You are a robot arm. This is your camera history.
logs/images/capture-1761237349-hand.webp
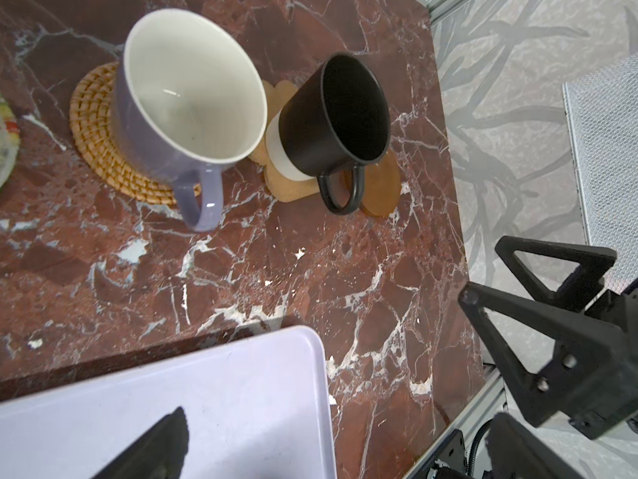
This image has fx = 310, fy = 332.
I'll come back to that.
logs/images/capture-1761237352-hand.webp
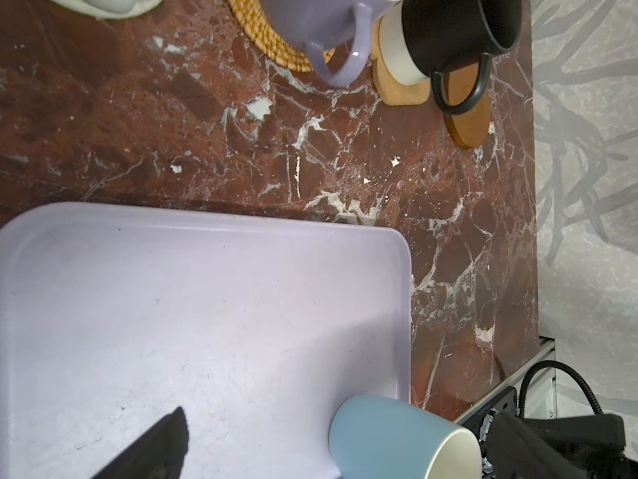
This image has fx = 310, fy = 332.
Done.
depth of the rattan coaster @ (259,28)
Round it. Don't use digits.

Twenty-four centimetres.

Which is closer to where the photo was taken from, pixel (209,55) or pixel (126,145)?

Pixel (126,145).

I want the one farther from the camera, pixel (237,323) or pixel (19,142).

Pixel (237,323).

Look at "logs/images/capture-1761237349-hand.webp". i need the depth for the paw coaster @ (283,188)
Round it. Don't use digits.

Thirty-four centimetres.

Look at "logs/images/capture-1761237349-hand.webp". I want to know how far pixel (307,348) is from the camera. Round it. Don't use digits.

Thirty-four centimetres.

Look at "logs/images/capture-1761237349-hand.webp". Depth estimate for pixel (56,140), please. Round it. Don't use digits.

Twenty-three centimetres.

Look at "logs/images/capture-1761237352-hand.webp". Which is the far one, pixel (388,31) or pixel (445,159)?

Pixel (445,159).

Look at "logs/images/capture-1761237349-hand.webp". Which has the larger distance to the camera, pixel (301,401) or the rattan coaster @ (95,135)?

Pixel (301,401).

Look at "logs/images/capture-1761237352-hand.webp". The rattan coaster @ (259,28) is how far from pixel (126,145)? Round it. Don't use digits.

Thirteen centimetres.

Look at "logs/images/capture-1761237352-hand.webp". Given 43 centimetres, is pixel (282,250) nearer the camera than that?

Yes.

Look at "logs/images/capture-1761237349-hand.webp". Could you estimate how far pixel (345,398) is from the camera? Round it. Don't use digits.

Thirty-six centimetres.

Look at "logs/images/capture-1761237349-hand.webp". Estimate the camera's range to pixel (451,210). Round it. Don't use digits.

Fifty-nine centimetres.

